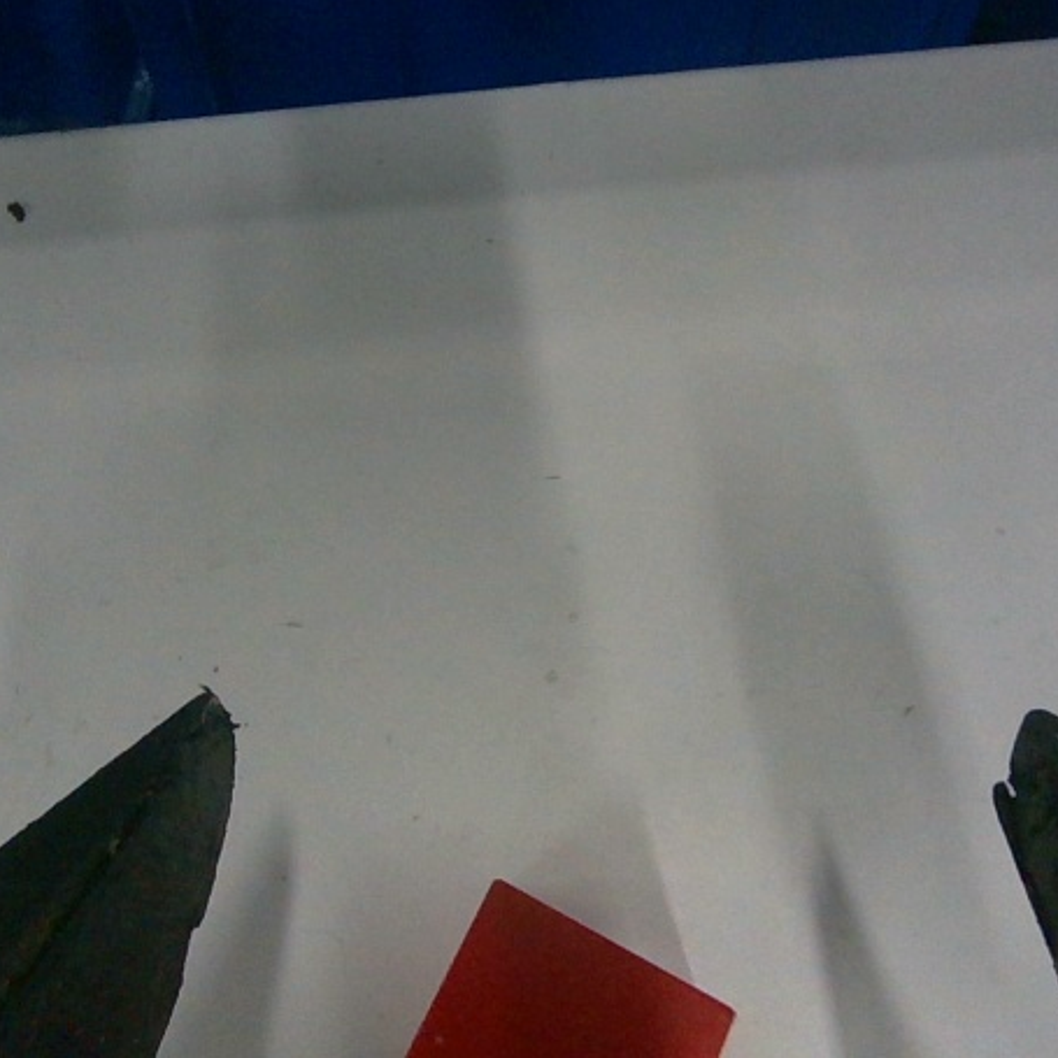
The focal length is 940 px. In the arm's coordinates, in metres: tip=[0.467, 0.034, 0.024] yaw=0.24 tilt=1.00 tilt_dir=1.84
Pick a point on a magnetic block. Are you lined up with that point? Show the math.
Magnetic block: pixel (573, 996)
Spot straight below the gripper: (610, 824)
Error right in the image: about -0.006 m
Error up in the image: about -0.025 m
Image right, in the arm's axes = (cos(yaw), sin(yaw)) = (cos(0.24), sin(0.24)) = (0.971, 0.238)
Image up, in the arm's axes = (-sin(yaw), cos(yaw)) = (-0.238, 0.971)
Move = error right * image right + error up * image up = -0.006 * (0.971, 0.238) + (-0.025) * (-0.238, 0.971) = (0.000, -0.026) m
New position = tip + move = (0.467, 0.034) + (0.000, -0.026) = (0.467, 0.008) m
Length of the move = sqrt(0.000^2 + (-0.026)^2) = 0.026 m
Lined up (within 0.02 m)? 0.026 >= 0.02, so no
